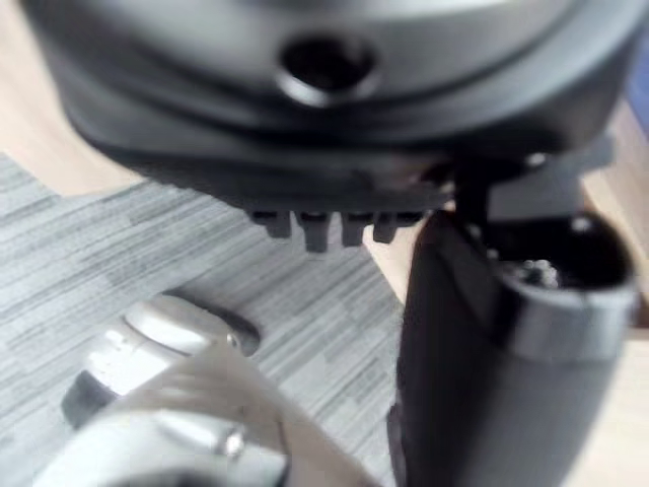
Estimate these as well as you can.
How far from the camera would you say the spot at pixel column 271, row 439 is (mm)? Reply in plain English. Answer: The spot at pixel column 271, row 439 has a depth from the camera of 104 mm.
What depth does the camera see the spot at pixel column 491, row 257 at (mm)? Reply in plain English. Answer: The camera sees the spot at pixel column 491, row 257 at a depth of 52 mm.
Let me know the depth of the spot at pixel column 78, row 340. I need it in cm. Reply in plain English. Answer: The spot at pixel column 78, row 340 lies at roughly 48.2 cm from the camera.
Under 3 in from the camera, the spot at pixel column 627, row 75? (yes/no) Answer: yes
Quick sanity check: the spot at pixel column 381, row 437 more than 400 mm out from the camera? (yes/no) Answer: yes
